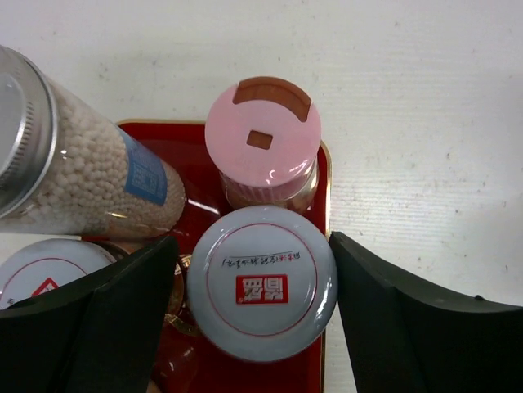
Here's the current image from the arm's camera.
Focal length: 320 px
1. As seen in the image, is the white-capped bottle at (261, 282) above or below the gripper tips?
In the image, the white-capped bottle at (261, 282) is below the gripper tips.
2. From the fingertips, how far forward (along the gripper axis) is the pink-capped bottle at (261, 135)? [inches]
Around 0.7 inches to go.
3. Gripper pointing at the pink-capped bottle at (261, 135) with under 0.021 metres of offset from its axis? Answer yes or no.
No
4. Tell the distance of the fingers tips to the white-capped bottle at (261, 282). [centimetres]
About 2.9 centimetres straight-line.
